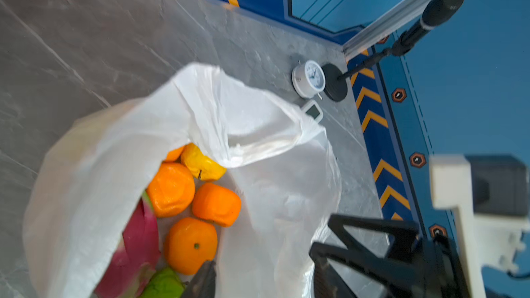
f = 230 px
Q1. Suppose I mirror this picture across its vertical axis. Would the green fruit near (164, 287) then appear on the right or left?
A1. right

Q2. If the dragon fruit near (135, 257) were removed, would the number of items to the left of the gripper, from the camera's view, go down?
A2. yes

